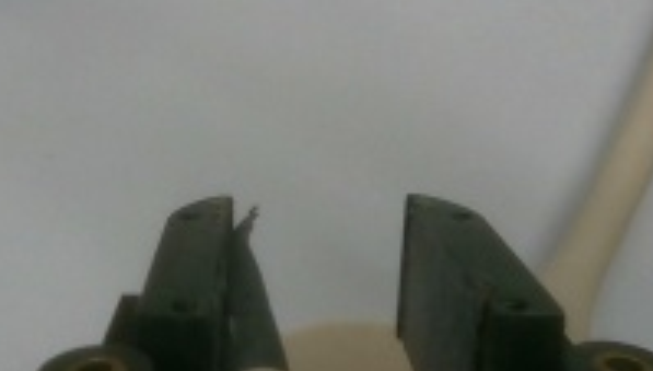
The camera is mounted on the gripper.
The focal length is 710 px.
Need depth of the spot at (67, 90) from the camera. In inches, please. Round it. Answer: 8
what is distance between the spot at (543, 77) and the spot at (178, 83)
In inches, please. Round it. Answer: 5
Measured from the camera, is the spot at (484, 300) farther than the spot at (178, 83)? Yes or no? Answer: No.
